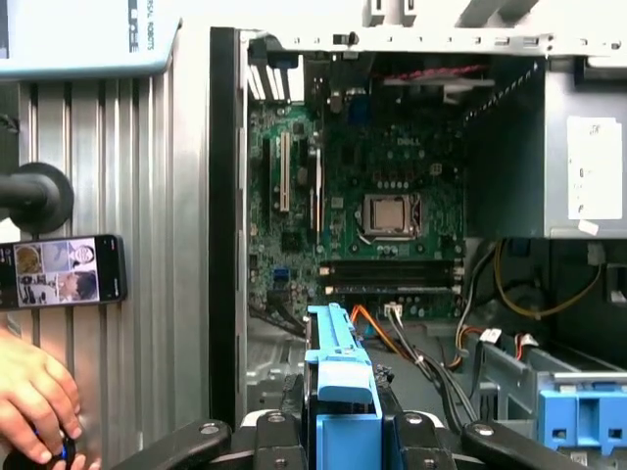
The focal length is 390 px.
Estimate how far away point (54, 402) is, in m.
0.42
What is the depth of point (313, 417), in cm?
12.5
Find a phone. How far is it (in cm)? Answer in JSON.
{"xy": [81, 269], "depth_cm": 44.0}
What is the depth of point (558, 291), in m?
0.43
